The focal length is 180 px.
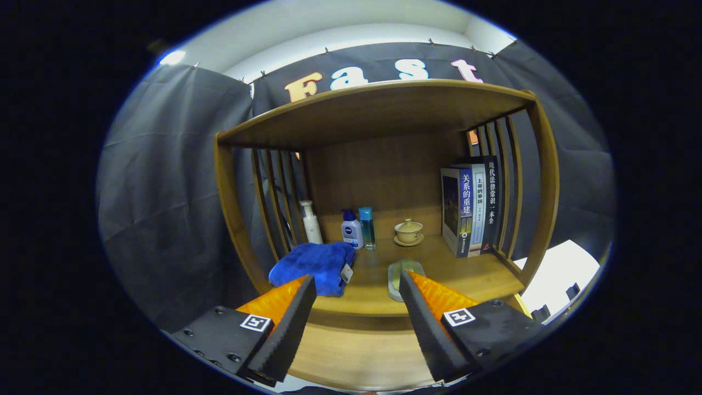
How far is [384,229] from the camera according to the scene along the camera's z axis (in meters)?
0.588

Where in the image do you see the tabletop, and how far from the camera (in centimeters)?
(471,275), 29.8 centimeters

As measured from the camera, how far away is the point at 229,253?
74.6cm

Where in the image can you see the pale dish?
(394,277)

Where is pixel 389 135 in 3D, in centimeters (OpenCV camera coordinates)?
(9.8, -23.6, 48.9)

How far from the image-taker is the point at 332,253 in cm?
37.7

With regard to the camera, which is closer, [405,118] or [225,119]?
[405,118]

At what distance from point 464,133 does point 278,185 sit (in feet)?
1.918

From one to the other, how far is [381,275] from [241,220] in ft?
1.083

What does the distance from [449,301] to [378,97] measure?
290mm

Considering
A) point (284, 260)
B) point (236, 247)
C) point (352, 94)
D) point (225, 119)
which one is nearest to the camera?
point (352, 94)

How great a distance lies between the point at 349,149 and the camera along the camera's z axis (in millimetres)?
549

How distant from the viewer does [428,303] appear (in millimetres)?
90

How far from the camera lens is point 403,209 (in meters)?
0.560

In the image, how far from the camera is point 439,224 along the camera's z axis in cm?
54.9

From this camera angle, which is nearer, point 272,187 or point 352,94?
point 352,94

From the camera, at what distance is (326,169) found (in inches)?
22.79

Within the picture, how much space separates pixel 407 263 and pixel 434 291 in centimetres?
26.9

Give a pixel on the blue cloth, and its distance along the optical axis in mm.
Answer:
[315,266], 348 mm

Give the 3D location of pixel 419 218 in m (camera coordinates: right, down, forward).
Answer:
(0.207, 0.049, 0.556)
